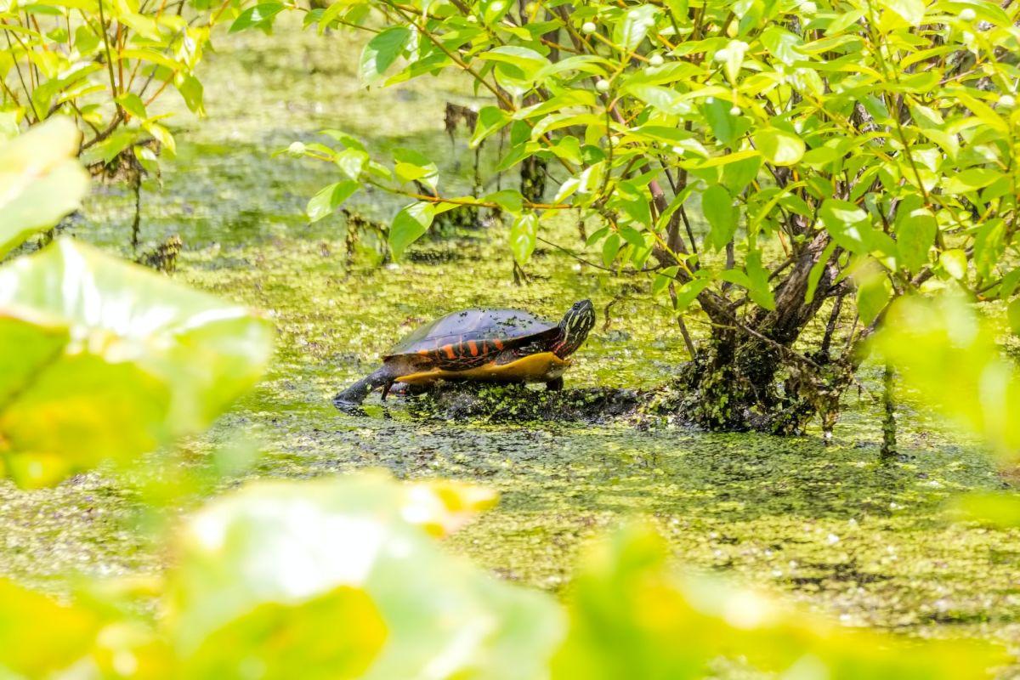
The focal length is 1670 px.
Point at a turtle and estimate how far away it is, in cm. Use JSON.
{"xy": [479, 351], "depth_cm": 131.6}
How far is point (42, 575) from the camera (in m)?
0.975
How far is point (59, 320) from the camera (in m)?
0.567
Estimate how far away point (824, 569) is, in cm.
95.8
